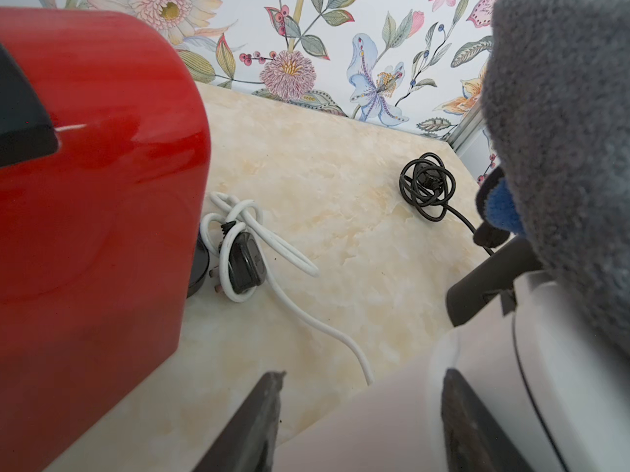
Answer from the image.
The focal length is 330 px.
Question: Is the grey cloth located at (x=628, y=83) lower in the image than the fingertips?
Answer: No.

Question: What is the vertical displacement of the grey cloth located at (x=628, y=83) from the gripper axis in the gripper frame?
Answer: Up 79 millimeters.

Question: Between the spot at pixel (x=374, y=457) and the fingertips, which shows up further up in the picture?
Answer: The fingertips.

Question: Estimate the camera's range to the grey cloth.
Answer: About 63 millimeters.

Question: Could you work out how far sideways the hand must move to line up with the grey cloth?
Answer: Right 50 millimeters.

